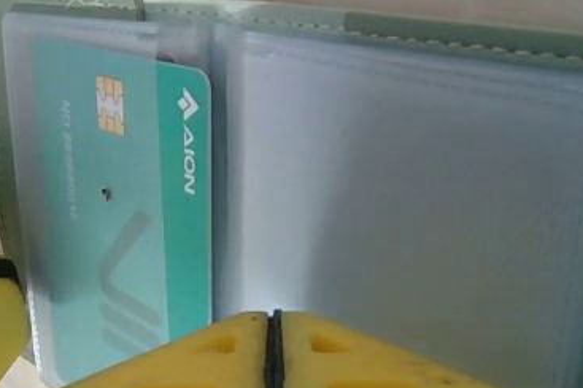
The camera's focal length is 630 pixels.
Which vertical direction in the image takes the gripper away from the teal credit card seen at (123, 120), down or up? Down
right or left: which way should the teal credit card seen at (123, 120) be moved, in this photo, to come into line with the gripper? Right
